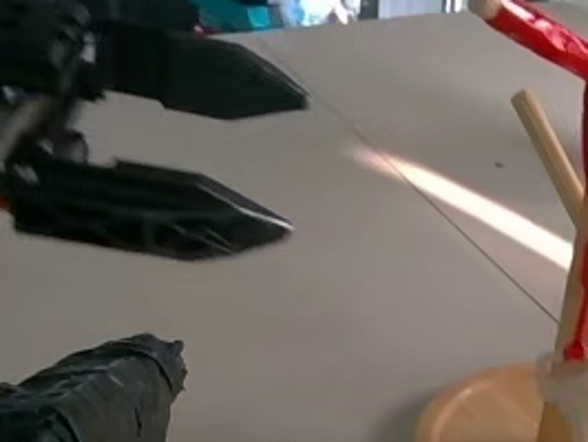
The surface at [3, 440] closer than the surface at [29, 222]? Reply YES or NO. YES
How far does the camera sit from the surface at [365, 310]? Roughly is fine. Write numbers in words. Forty-four centimetres
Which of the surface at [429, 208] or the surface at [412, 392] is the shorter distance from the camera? The surface at [412, 392]
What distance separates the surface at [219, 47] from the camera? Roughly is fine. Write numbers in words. Thirty-two centimetres
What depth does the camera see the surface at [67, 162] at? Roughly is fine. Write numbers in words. Twenty-seven centimetres
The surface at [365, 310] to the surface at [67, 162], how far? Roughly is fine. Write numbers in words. Twenty-one centimetres
